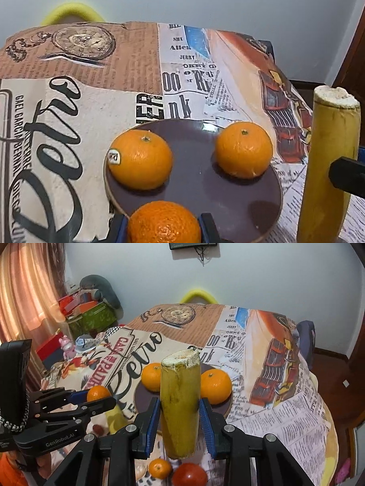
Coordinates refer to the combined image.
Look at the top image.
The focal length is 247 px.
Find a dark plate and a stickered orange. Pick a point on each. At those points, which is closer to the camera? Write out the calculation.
Dark plate: at (204, 196), depth ≈ 25.2 cm
Stickered orange: at (140, 159), depth ≈ 21.7 cm
Depths: 21.7 < 25.2
Answer: stickered orange
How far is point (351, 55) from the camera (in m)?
1.483
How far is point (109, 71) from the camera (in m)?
0.398
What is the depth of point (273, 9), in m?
1.239
